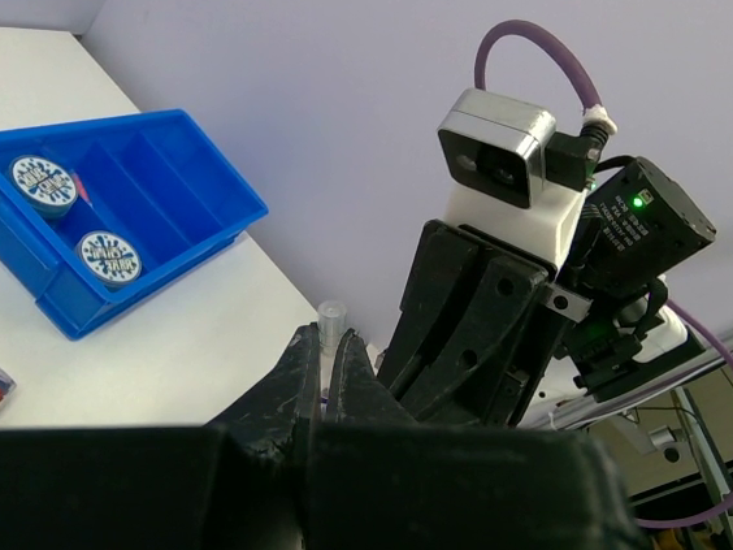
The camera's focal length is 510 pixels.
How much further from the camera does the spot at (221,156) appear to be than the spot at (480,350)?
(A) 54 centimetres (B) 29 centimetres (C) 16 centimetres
A
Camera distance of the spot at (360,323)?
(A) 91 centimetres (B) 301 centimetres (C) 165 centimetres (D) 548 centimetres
A
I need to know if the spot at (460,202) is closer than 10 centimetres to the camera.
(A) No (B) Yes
A
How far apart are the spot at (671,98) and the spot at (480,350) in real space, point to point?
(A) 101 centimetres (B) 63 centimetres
B
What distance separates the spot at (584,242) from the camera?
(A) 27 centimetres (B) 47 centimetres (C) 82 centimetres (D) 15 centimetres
A
